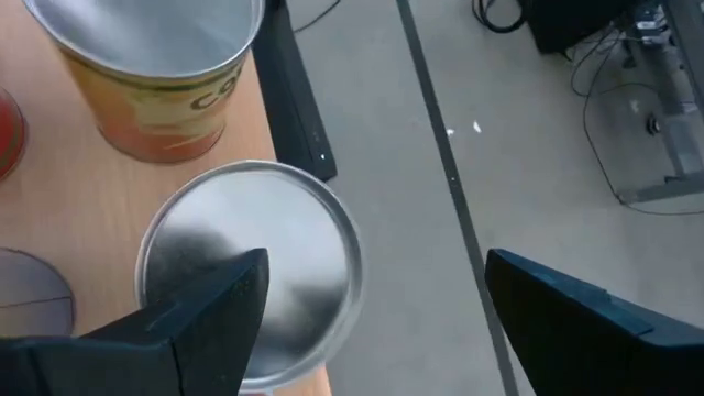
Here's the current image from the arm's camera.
Which of the two, the orange corn can at pixel <155, 66> or the silver-topped can at pixel <279, 226>, is closer to the fingers of the gripper? closer: the silver-topped can
